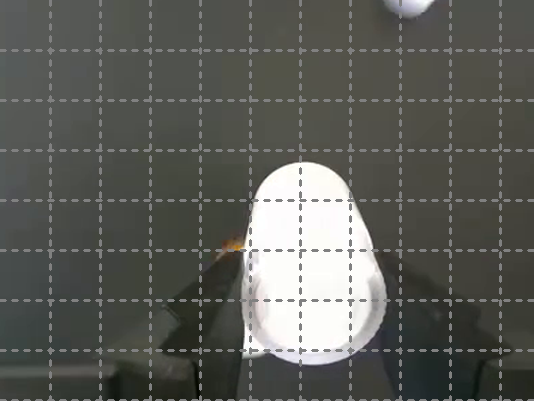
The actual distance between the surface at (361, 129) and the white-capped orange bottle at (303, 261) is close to eight inches.
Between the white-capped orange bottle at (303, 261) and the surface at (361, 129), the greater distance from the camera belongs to the surface at (361, 129).
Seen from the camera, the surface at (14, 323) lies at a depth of ten inches.
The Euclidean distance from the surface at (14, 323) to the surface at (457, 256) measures eleven inches.
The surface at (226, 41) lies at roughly ten inches from the camera.
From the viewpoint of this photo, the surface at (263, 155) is eleven inches away.
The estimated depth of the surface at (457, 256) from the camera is eleven inches.
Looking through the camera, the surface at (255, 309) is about four inches away.
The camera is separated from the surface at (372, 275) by four inches.
